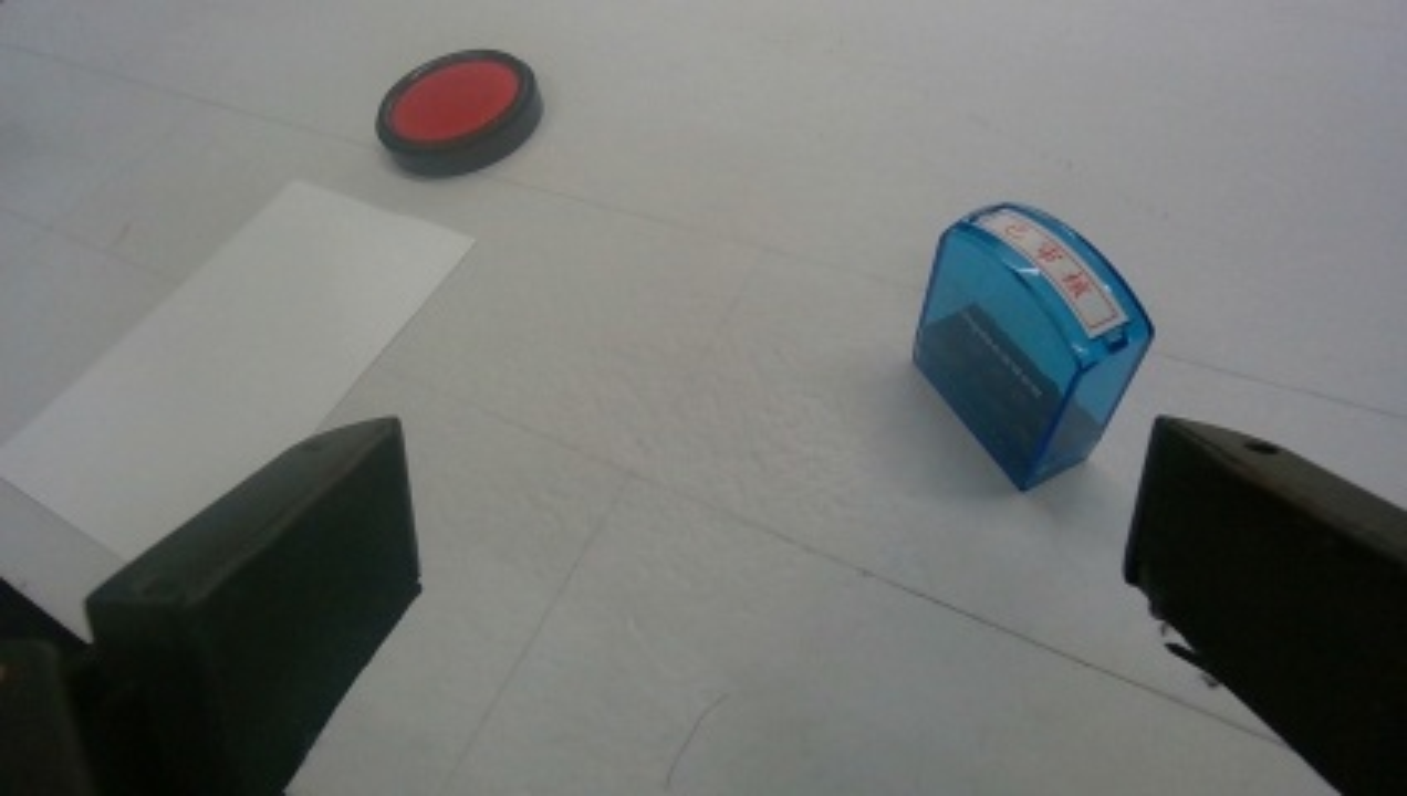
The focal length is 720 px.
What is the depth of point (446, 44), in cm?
34.9
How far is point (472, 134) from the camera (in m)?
0.284
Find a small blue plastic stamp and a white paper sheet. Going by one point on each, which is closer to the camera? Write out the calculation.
Small blue plastic stamp: at (1033, 339), depth ≈ 15.3 cm
White paper sheet: at (217, 386), depth ≈ 24.9 cm
Compare the depths: 15.3 < 24.9
Closer to the camera: small blue plastic stamp
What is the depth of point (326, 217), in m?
0.290
